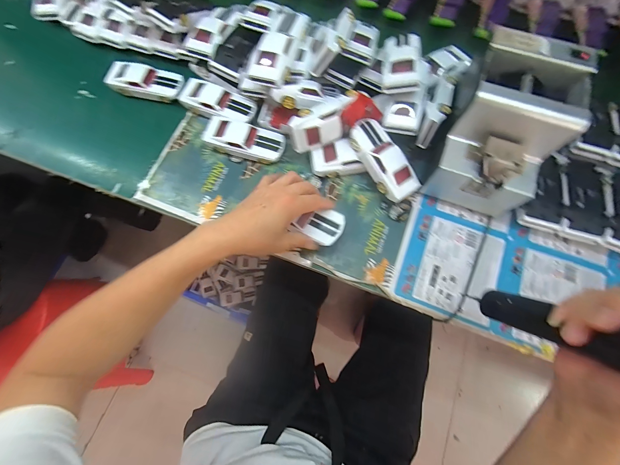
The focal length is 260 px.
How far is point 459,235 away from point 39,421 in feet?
1.715

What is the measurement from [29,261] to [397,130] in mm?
898

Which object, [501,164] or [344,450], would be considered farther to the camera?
[344,450]

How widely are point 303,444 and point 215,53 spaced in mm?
640

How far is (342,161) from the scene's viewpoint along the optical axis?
0.411 metres

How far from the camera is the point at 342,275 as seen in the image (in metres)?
0.388

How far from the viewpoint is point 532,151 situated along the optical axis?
345mm

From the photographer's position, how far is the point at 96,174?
461 mm

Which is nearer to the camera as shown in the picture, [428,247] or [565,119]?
[565,119]

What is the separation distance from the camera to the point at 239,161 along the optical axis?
1.468 feet

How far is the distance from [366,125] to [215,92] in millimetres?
263

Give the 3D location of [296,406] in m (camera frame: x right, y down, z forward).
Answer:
(-0.023, 0.303, 0.456)

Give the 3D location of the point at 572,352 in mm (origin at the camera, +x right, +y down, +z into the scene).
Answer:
(221, 101, 220)

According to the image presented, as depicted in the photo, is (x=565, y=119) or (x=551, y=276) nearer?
(x=565, y=119)

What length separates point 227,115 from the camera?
0.440 metres

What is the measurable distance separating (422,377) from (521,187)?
395 millimetres

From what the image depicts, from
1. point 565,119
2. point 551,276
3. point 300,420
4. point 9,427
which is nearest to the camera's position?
point 9,427

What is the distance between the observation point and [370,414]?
460 millimetres

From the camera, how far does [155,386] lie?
39.37 inches

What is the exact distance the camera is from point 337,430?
1.402ft

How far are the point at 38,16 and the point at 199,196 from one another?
52.4cm

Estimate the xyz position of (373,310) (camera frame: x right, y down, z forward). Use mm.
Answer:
(142, 175, 581)

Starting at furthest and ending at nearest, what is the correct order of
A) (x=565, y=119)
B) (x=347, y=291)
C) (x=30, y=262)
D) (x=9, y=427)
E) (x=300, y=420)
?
(x=347, y=291) > (x=30, y=262) > (x=300, y=420) > (x=565, y=119) > (x=9, y=427)
